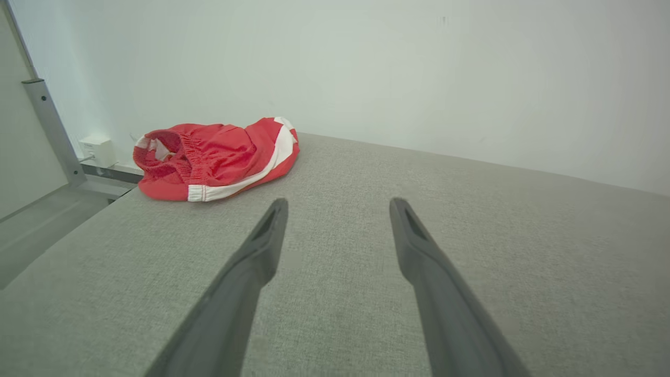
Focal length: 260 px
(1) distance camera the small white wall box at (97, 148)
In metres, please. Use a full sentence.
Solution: The small white wall box at (97, 148) appears at a camera distance of 0.800 meters.
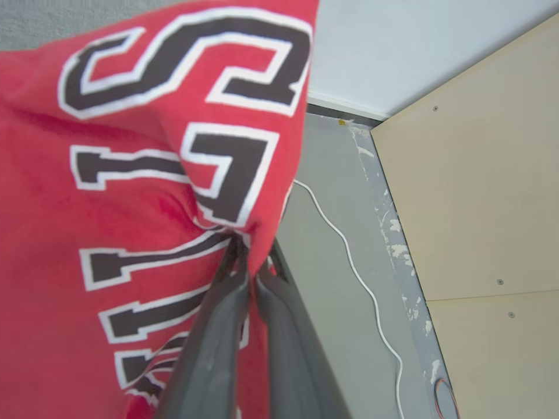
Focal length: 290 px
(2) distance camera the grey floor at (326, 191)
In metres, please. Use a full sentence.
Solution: The grey floor at (326, 191) appears at a camera distance of 0.738 meters.
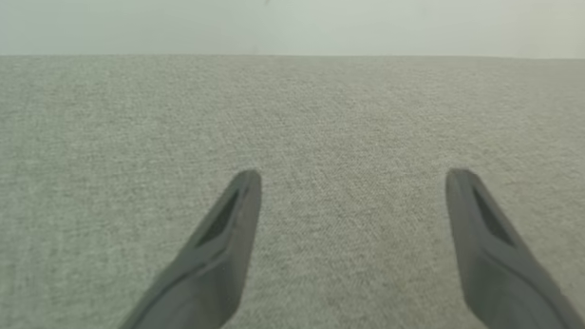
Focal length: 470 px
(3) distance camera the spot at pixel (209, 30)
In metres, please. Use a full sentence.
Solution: The spot at pixel (209, 30) appears at a camera distance of 0.449 meters.
